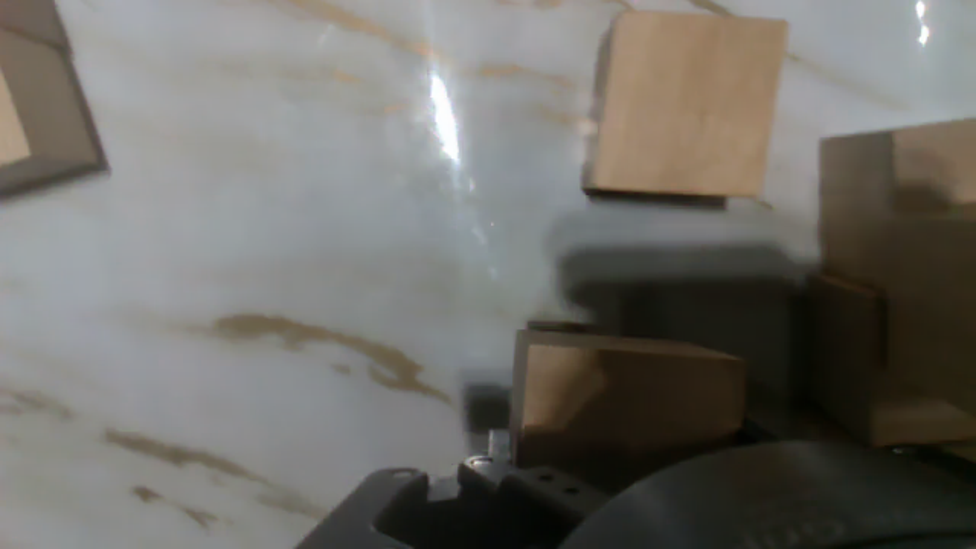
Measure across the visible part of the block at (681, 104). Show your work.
Real size ≈ 5.8 cm
Edge pixels: (604, 92), (772, 119)
Size in the image = √((772 - 604)² + (119 - 92)²) = 170 px
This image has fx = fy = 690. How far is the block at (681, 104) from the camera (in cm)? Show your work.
Depth = focal length × real size / size in the image = 690 × 5.8 / 170 = 23.5 cm
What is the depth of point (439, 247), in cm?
29.9
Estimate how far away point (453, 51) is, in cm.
28.7
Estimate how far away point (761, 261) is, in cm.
30.0
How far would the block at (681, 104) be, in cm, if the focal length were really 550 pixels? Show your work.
Depth = focal length × real size / size in the image = 550 × 5.8 / 170 = 18.8 cm
